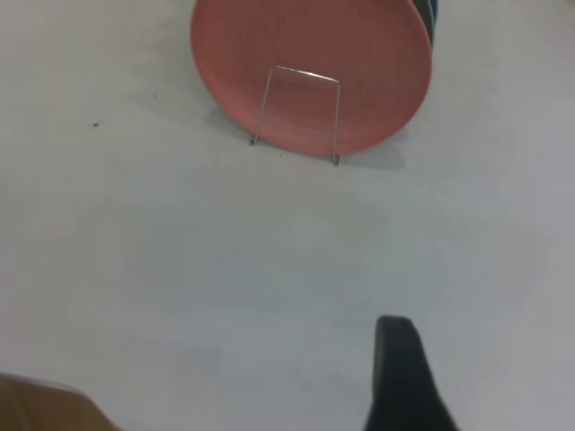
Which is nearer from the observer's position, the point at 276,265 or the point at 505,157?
the point at 276,265

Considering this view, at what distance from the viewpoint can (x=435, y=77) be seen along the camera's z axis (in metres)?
0.603

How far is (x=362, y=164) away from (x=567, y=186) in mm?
201

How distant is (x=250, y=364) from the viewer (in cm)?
42.2

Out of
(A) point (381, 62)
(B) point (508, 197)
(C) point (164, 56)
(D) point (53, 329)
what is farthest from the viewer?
(C) point (164, 56)

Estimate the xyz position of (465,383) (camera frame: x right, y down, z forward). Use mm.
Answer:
(142, 128, 429)

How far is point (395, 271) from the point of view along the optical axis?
47.5 cm

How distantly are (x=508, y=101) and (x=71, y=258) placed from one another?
0.468 meters

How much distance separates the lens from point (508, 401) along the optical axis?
42.4 cm

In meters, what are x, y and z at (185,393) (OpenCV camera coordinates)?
(-0.072, 0.129, 0.407)

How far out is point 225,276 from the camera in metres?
0.459

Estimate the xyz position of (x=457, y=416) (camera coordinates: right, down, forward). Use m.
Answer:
(0.132, 0.148, 0.415)

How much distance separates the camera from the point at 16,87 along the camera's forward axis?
54.5 centimetres

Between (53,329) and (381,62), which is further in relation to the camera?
(381,62)

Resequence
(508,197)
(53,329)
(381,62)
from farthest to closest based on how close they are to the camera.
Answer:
(508,197) > (381,62) > (53,329)

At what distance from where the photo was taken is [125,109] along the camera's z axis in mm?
543

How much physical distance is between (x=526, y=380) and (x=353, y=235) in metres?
0.180

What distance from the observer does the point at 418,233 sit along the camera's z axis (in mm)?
497

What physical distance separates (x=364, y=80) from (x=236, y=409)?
299 millimetres

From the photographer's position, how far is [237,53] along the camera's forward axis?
19.53 inches

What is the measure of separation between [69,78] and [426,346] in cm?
42.8

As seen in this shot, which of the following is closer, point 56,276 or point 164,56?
point 56,276
